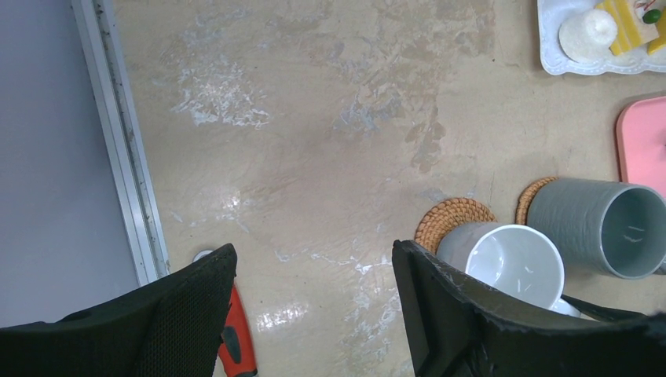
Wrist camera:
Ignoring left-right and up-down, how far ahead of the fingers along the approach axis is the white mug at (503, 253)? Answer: approx. 10.6 cm
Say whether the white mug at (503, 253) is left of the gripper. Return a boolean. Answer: false
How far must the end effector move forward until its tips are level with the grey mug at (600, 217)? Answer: approx. 10.8 cm
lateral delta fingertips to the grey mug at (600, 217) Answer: right: 25.0 cm
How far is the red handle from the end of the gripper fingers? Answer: approx. 23.8 cm
